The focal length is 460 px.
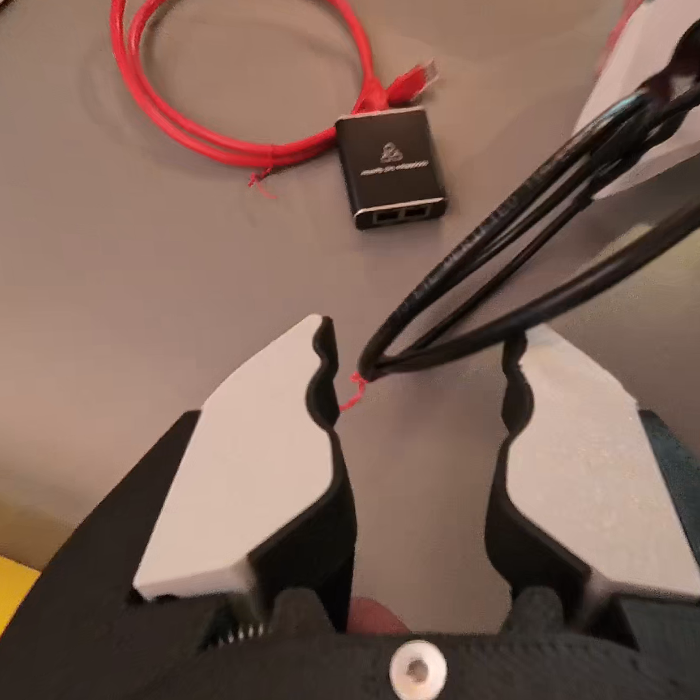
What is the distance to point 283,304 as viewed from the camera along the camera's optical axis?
0.836 ft

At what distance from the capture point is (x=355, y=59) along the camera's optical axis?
11.71 inches

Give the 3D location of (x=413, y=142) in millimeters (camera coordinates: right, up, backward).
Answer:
(38, 114, -250)

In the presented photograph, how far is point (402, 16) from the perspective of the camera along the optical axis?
1.002ft

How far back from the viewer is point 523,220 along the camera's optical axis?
22.8 centimetres

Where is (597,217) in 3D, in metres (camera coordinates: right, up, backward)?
(0.153, 0.082, -0.259)

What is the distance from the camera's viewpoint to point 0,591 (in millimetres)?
186

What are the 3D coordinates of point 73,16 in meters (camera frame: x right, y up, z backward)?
(-0.162, 0.203, -0.313)

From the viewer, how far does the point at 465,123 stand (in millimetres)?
281

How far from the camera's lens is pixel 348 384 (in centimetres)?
24.1

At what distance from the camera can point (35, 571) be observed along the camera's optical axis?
0.22 metres

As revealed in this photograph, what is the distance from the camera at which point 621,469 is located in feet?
0.23

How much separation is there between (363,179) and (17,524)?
0.23 metres
